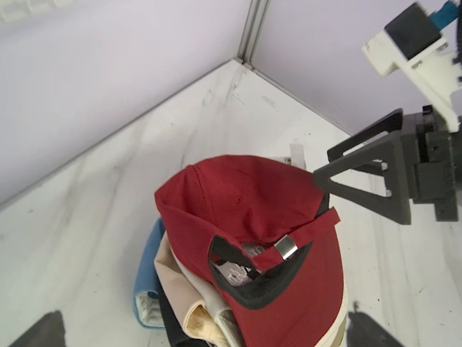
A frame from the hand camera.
To center on the metal buckle at (285, 247), the arm must translate right.
To center on the cap at (238, 206), the arm must translate right.
The metal buckle at (285, 247) lies ahead of the gripper tips, along the gripper axis, by 185mm.
Along the tool axis, the cap at (238, 206) sits beyond the tool tip by 218mm.
